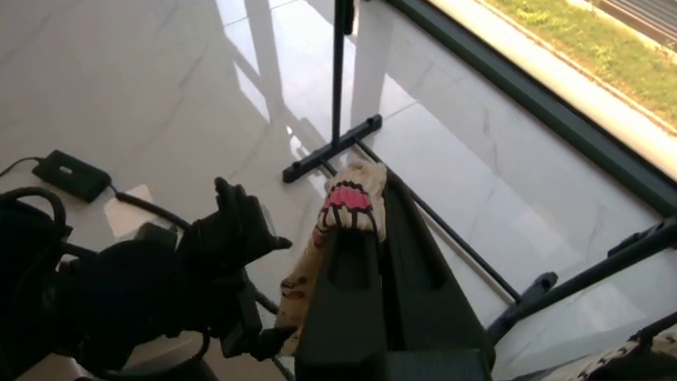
[INFO] farther from viewpoint the spot at (233, 61) vs the spot at (94, 133): The spot at (233, 61).
